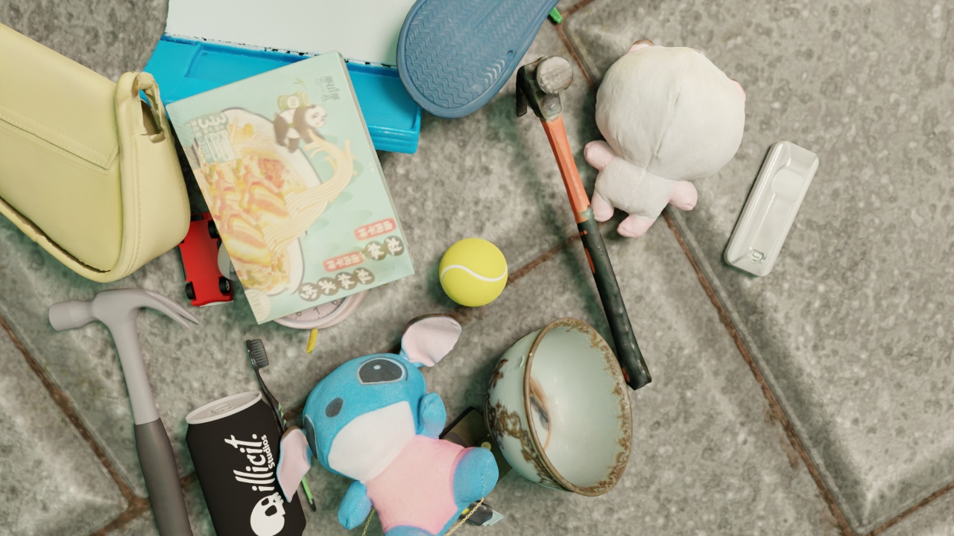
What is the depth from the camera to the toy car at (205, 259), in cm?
65.3
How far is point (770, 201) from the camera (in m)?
0.671
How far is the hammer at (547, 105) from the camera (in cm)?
63.7
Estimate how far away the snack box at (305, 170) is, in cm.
57.3
